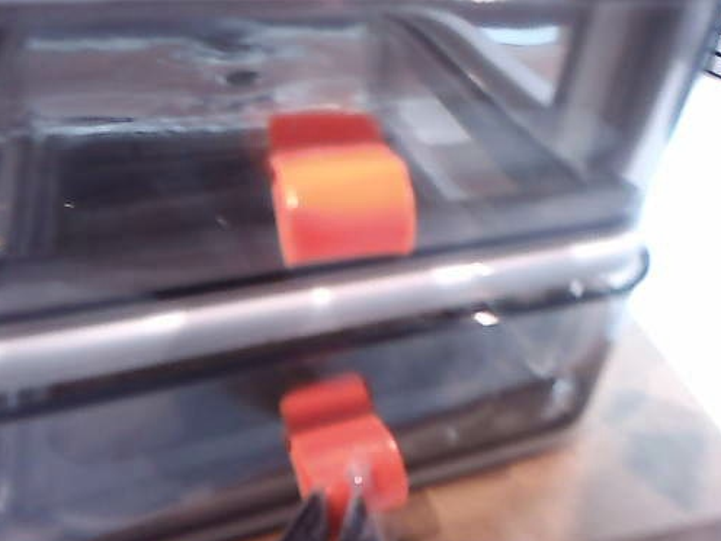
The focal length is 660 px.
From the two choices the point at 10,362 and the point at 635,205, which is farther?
the point at 635,205

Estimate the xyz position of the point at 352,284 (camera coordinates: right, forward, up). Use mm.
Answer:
(-1, 102, -2)

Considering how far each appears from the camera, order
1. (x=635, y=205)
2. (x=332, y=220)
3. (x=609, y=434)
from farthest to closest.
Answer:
1. (x=609, y=434)
2. (x=635, y=205)
3. (x=332, y=220)

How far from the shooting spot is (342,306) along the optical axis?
3.98 inches

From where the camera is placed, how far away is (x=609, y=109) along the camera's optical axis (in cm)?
10.9

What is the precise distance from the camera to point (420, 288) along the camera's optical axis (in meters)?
0.10

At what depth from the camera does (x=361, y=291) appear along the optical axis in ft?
0.33

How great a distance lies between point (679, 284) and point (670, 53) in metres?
0.29

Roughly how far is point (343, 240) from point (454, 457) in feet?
0.25

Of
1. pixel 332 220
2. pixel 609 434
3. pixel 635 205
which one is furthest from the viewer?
pixel 609 434

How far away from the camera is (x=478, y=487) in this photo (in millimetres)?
141

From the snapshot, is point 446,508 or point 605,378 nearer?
point 446,508

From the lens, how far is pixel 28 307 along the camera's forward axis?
0.303ft

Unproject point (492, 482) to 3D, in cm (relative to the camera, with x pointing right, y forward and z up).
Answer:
(2.9, 14.3, -4.6)

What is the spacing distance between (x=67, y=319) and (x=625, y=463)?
0.394ft

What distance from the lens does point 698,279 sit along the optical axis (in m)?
0.36

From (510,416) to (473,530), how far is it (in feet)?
0.08

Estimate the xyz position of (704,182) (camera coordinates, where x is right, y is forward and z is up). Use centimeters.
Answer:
(24.2, 45.2, 6.2)

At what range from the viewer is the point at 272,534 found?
134 millimetres

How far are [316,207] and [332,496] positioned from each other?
1.70 inches

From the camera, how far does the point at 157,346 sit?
0.309 feet

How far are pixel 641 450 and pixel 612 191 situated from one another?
69mm
